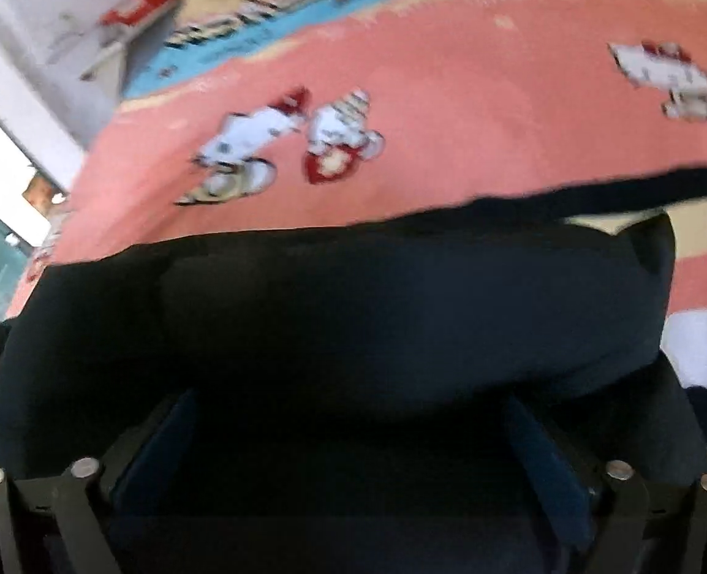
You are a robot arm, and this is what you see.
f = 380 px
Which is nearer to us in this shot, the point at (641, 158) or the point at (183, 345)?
the point at (183, 345)
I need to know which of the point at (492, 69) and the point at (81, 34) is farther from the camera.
the point at (81, 34)
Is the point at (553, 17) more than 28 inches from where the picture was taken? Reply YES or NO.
NO
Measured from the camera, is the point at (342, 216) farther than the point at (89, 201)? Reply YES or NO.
NO
